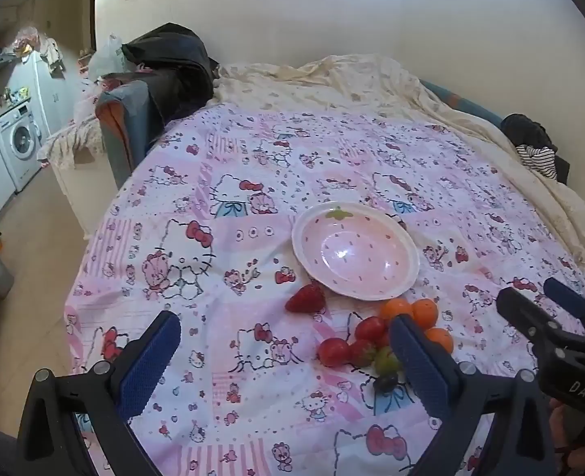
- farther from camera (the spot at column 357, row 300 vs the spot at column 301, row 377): spot at column 357, row 300
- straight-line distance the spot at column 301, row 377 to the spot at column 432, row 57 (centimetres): 177.2
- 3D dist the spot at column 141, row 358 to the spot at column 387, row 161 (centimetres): 64.4
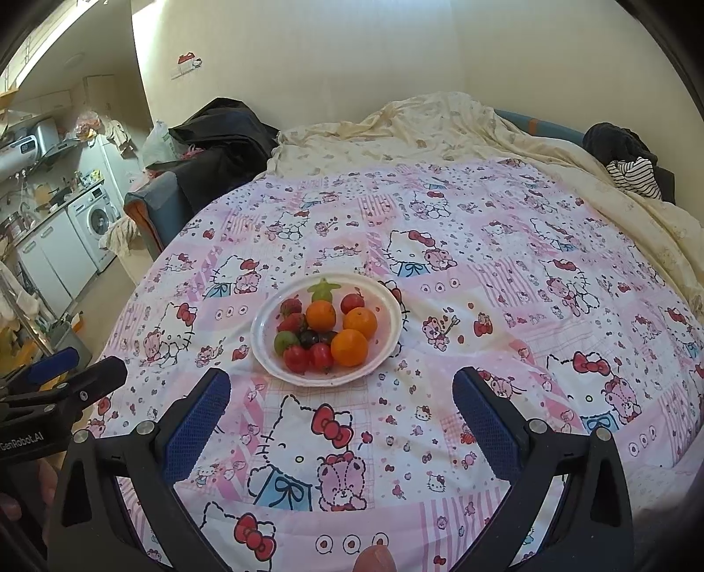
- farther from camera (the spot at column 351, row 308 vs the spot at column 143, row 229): spot at column 143, row 229
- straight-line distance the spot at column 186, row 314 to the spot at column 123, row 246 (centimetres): 62.4
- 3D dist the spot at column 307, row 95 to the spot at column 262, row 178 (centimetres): 91.6
